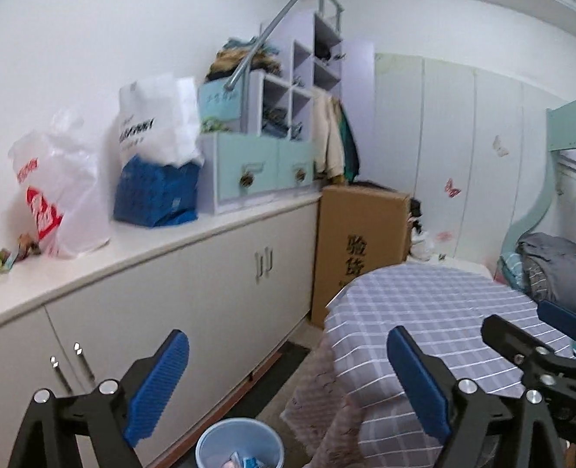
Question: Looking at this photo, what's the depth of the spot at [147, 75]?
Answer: 856 mm

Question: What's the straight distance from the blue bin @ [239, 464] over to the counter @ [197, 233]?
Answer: 769 mm

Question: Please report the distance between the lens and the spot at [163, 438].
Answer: 625 mm

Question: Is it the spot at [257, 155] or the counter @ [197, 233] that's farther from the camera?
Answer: the spot at [257, 155]

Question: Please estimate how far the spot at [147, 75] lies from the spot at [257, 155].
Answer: 607 mm

